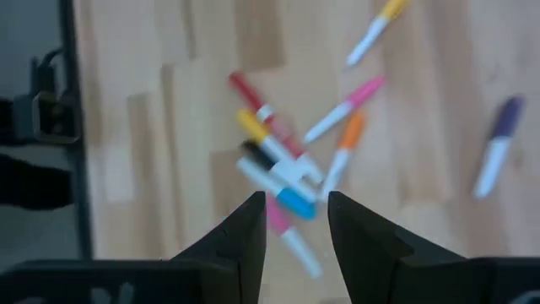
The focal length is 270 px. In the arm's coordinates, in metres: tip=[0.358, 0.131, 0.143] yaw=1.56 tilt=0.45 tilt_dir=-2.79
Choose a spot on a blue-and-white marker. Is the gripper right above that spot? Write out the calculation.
Blue-and-white marker: pixel (495, 153)
Going straight down, the gripper lands at: (309, 183)
Gap right in the image ≈ 0.158 m
Gap up in the image ≈ 0.028 m
Image right, in the arm's axes = (cos(yaw), sin(yaw)) = (cos(1.56), sin(1.56)) = (0.011, 1.000)
Image up, in the arm's axes = (-sin(yaw), cos(yaw)) = (-1.000, 0.011)
Move = gap right × image right + gap up × image up = 0.158 × (0.011, 1.000) + 0.028 × (-1.000, 0.011) = (-0.026, 0.158) m
Target = tip + move = (0.358, 0.131) + (-0.026, 0.158) = (0.332, 0.289) m
Length of the move = √((-0.026)² + 0.158²) = 0.160 m
Lined up (within 0.02 m)? 0.160 ≥ 0.02, so no
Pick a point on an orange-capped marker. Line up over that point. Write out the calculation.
Orange-capped marker: pixel (355, 127)
Going straight down, the gripper lands at: (309, 183)
Gap right in the image ≈ 0.042 m
Gap up in the image ≈ 0.051 m
Image right, in the arm's axes = (cos(yaw), sin(yaw)) = (cos(1.56), sin(1.56)) = (0.011, 1.000)
Image up, in the arm's axes = (-sin(yaw), cos(yaw)) = (-1.000, 0.011)
Move = gap right × image right + gap up × image up = 0.042 × (0.011, 1.000) + 0.051 × (-1.000, 0.011) = (-0.051, 0.043) m
Target = tip + move = (0.358, 0.131) + (-0.051, 0.043) = (0.307, 0.174) m
Length of the move = √((-0.051)² + 0.043²) = 0.067 m
Lined up before the move (within 0.02 m)? 0.067 ≥ 0.02, so no
